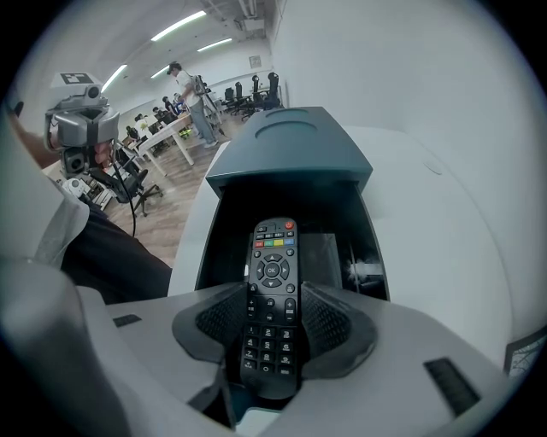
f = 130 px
<question>Please estimate how far the point at (342,272) lies from the point at (273,122). Give it in centimetres.</question>
<answer>roughly 23.6 cm</answer>
<question>i need the depth for the remote control at (271,300)
Give it in centimetres.</question>
<answer>roughly 9.5 cm</answer>
<question>Guess how far the point at (232,122) is from the lens. Give it in centimetres.</question>
<answer>roughly 310.1 cm</answer>
